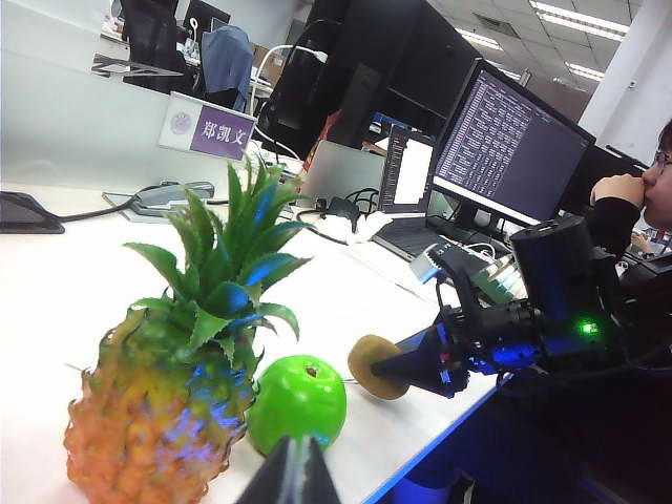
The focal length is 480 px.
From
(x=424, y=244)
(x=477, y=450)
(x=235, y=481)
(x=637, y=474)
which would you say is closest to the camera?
(x=235, y=481)

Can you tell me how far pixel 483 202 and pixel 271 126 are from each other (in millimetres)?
693

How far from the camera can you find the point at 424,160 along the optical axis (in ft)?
3.977

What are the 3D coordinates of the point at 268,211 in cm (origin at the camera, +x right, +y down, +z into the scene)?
(-3.9, -2.1, 24.2)

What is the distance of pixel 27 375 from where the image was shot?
1.141ft

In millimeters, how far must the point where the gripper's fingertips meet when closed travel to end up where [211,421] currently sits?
187

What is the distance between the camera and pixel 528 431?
90.5 cm

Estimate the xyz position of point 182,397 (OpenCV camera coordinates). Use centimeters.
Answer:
(-8.5, 7.5, 24.9)

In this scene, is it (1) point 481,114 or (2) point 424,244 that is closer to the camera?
(2) point 424,244

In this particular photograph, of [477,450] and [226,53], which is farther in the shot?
[226,53]

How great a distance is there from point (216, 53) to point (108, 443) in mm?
3500

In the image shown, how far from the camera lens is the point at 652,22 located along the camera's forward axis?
11.043ft

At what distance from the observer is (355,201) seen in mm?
1229

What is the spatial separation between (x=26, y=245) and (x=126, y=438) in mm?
352

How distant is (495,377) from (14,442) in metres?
0.562

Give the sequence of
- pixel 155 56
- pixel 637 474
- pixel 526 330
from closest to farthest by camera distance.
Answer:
pixel 526 330
pixel 637 474
pixel 155 56

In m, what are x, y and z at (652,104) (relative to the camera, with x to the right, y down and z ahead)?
(2.188, -1.060, 3.405)

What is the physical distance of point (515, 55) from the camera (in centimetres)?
623.9

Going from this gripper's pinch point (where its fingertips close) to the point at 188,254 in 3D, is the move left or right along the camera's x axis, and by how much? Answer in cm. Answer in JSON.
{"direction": "left", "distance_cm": 7.1}

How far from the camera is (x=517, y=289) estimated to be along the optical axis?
98.8cm

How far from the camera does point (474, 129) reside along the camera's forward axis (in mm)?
1326

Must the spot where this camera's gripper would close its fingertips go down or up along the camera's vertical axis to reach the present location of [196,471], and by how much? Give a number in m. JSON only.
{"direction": "down", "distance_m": 0.086}

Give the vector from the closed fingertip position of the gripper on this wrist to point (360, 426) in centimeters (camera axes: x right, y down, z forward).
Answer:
(2.4, 12.5, 35.2)

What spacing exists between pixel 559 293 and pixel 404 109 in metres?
1.157

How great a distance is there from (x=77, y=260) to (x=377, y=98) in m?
0.937

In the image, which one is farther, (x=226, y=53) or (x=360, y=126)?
(x=226, y=53)

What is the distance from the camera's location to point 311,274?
746 millimetres
